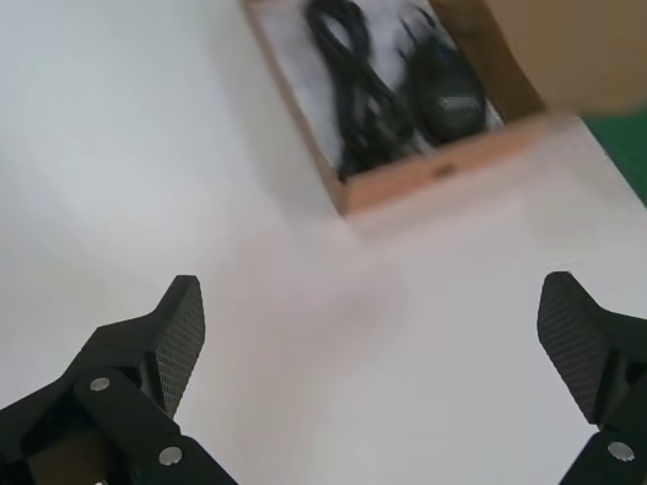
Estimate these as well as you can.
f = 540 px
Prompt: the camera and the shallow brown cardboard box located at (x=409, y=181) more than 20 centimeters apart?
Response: Yes.

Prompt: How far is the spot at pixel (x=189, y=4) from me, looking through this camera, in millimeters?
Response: 507 millimeters.

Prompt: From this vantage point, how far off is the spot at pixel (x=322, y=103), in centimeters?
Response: 47.5 centimeters.

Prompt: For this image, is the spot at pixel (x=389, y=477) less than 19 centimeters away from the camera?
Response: No.

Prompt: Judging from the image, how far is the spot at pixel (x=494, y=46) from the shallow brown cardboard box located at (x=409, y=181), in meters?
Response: 0.137 meters.

